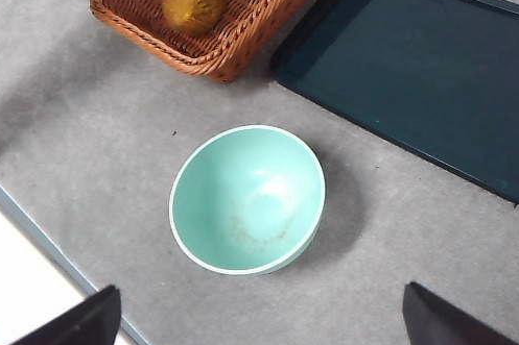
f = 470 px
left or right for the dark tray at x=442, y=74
right
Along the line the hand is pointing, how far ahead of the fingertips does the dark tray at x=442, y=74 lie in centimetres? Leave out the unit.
30.1
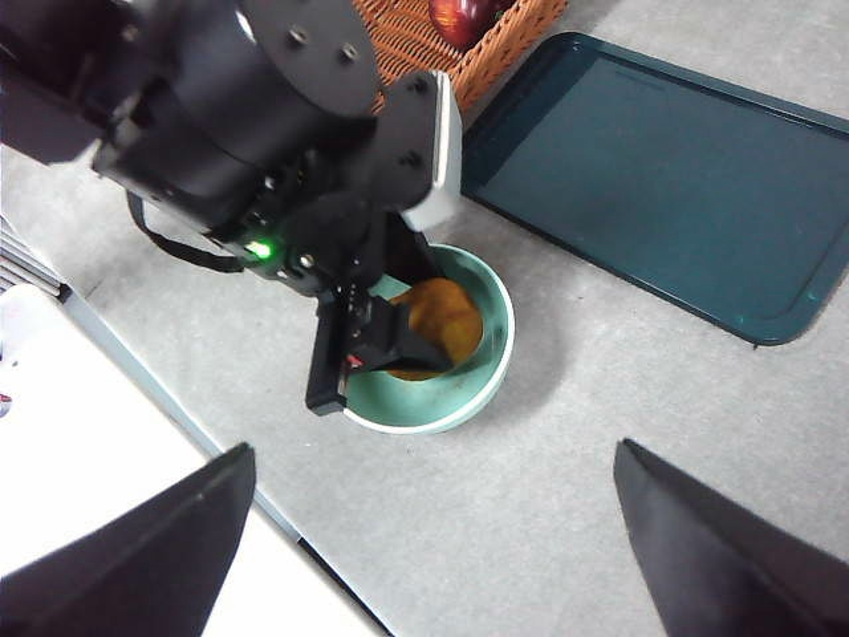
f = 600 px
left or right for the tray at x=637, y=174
right
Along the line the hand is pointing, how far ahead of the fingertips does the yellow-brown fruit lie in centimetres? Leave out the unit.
20.5
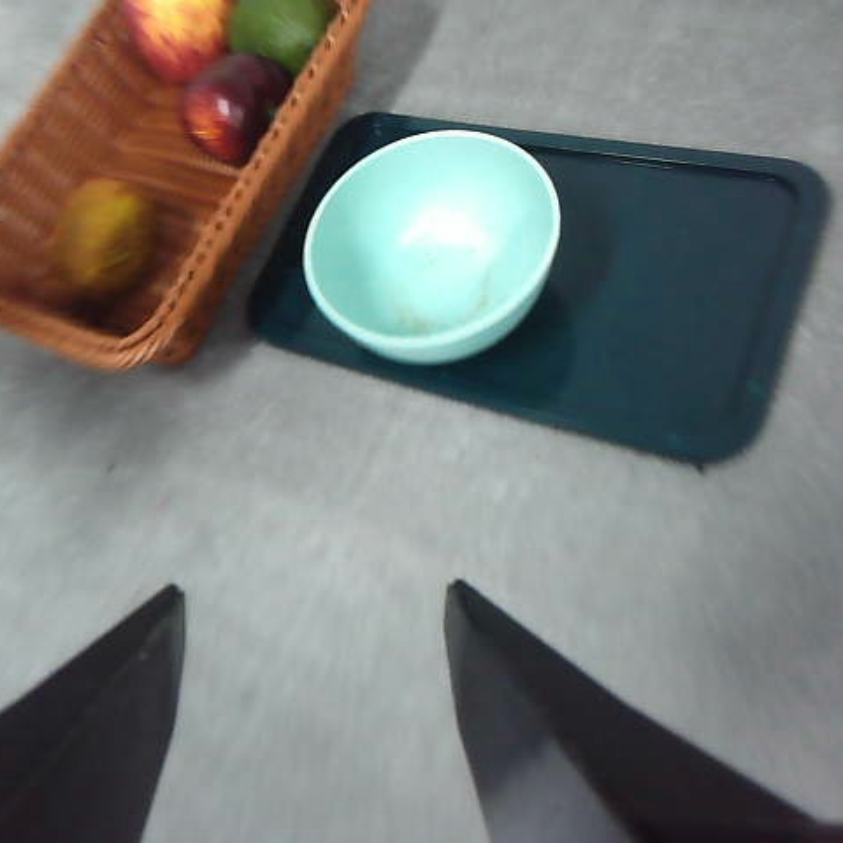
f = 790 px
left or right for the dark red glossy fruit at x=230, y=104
left
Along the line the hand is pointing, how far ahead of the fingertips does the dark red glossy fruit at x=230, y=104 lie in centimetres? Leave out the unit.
37.7
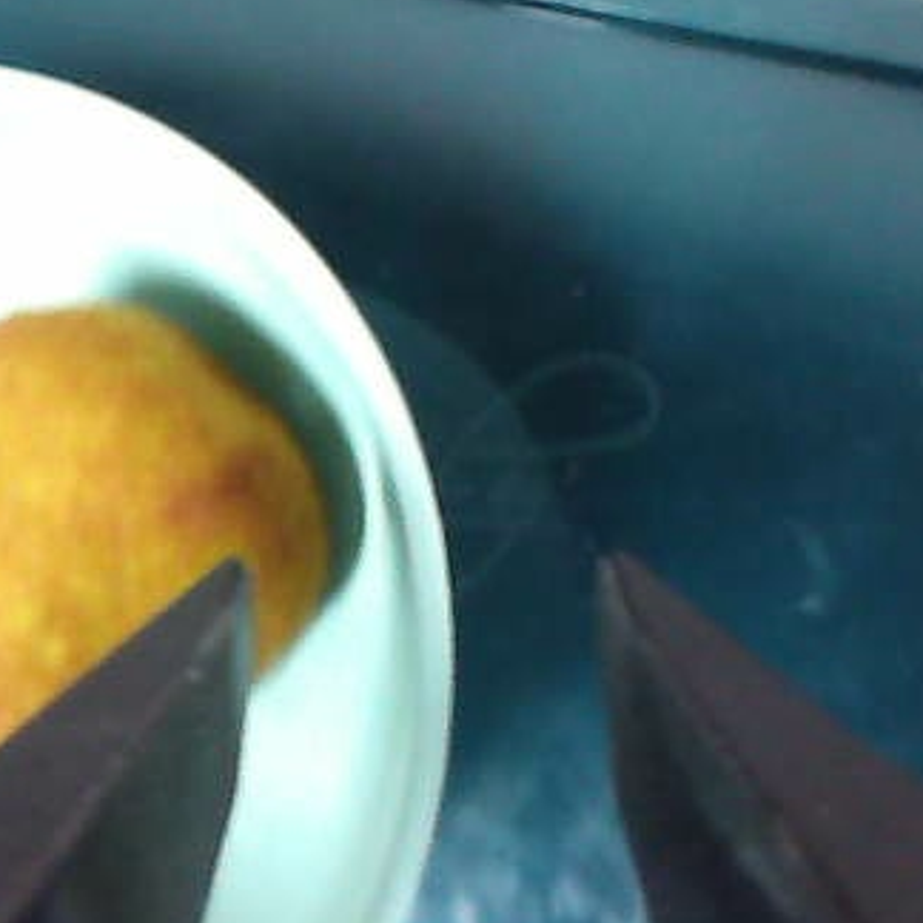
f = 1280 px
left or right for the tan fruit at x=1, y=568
left
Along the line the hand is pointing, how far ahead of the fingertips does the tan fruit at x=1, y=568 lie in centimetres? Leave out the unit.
1.1
